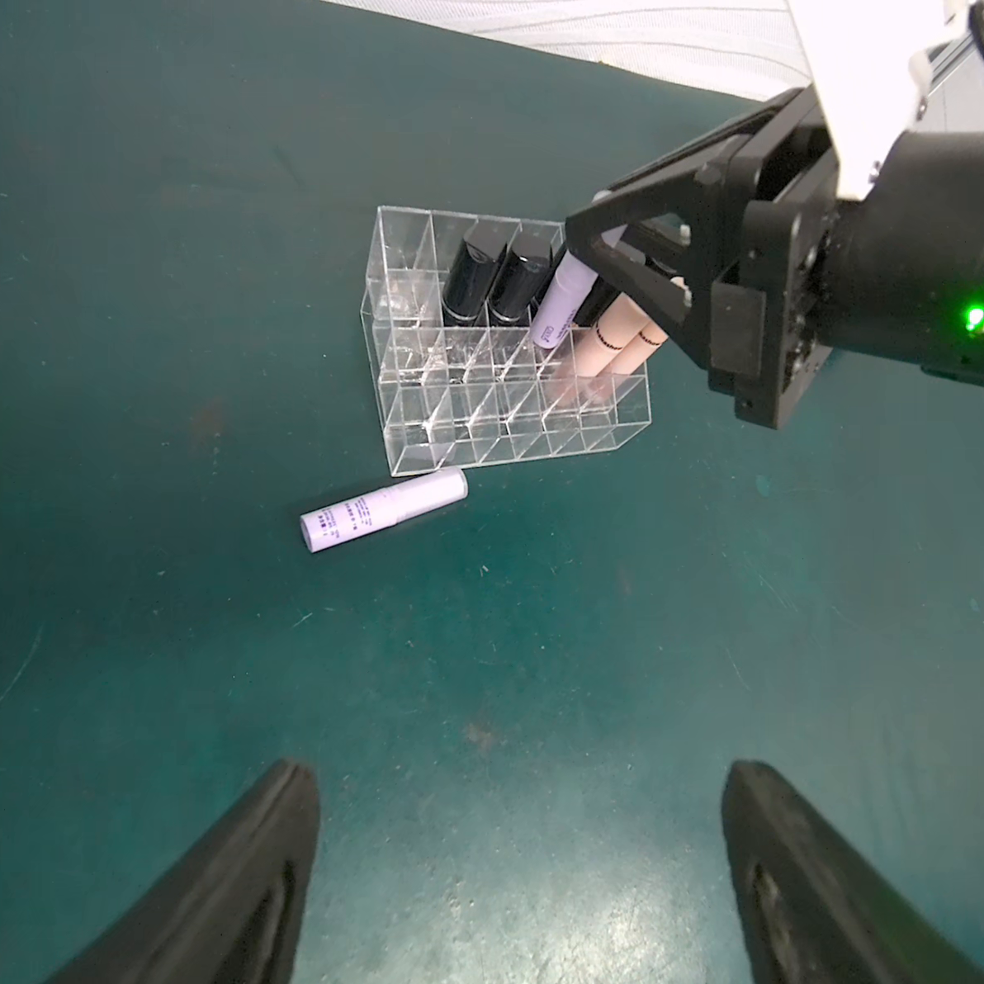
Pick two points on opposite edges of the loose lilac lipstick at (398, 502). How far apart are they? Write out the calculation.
Actual size ≈ 8.2 cm
Endpoints: (303, 535), (466, 480)
Apparent size = √((466 - 303)² + (535 - 480)²) = 172 px
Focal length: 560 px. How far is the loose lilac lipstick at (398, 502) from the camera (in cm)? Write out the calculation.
Depth = focal length · actual size / apparent size = 560 · 8.2 / 172 = 26.7 cm
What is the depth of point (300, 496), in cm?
26.3
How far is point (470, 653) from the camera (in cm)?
26.9
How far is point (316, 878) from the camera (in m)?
0.217
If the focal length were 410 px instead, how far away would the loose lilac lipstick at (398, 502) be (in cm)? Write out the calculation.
Depth = focal length · actual size / apparent size = 410 · 8.2 / 172 = 19.5 cm
